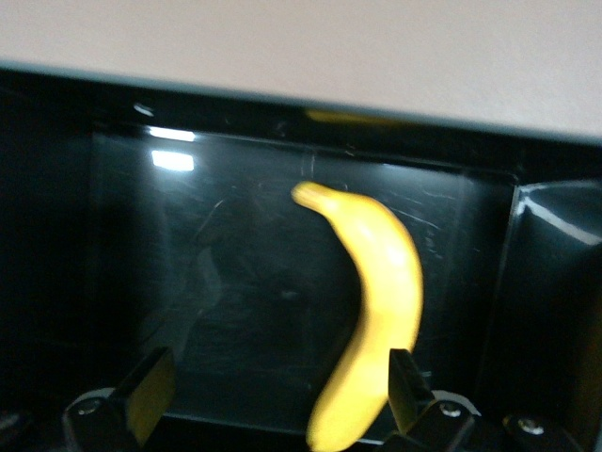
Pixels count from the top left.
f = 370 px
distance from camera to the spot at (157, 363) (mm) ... 134
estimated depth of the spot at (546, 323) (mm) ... 223
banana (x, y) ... (380, 301)
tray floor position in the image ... (235, 282)
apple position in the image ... no apple visible
